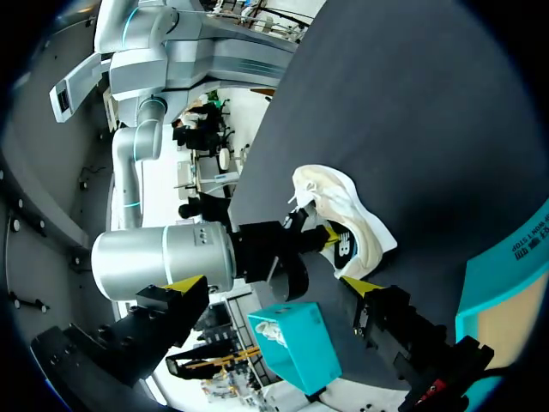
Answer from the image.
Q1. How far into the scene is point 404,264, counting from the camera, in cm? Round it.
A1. ~25 cm

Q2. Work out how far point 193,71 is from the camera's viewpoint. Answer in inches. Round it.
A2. ~18 in

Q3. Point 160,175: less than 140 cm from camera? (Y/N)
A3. N

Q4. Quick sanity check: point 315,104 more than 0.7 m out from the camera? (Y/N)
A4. N

